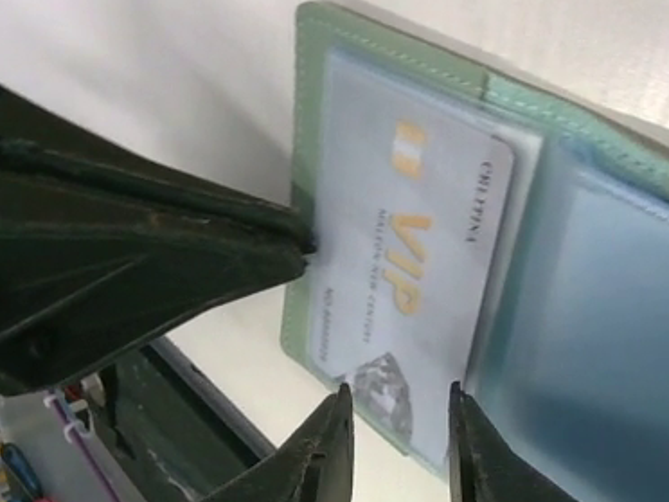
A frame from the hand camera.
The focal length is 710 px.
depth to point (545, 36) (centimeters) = 13
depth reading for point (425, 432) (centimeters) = 17
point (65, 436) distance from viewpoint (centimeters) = 54
